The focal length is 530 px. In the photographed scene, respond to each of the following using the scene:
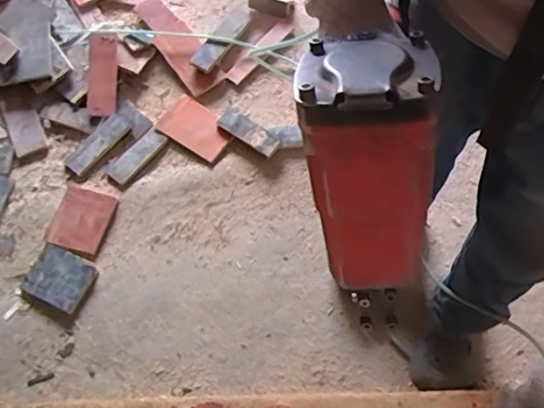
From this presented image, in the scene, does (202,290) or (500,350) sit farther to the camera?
(202,290)

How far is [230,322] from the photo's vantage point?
4.118 ft

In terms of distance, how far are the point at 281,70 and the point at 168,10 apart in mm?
426

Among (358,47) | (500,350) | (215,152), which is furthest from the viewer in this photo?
(215,152)

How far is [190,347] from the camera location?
124.6cm

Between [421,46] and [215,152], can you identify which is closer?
[421,46]

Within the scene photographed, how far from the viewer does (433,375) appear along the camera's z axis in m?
1.074

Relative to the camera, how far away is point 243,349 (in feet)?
3.994

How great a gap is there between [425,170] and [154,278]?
113.1cm

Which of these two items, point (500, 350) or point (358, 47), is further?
point (500, 350)

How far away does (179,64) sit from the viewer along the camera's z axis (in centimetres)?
159.2

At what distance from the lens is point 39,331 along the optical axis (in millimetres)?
1316

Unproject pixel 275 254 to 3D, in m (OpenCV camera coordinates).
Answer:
(0.010, 0.122, 1.321)

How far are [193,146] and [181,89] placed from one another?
0.213 m

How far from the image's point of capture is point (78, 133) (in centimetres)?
155.7

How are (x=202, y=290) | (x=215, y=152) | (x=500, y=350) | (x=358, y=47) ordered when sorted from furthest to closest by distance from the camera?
(x=215, y=152) > (x=202, y=290) > (x=500, y=350) > (x=358, y=47)

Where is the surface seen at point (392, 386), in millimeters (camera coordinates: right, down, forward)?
(268, 404, 1173)

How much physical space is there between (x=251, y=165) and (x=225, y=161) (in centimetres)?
7.4

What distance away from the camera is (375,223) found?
0.307m

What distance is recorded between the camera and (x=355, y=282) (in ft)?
1.116

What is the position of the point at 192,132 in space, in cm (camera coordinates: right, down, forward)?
(-21.7, -19.8, 150.8)

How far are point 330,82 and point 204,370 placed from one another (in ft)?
3.502

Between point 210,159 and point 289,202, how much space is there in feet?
0.901
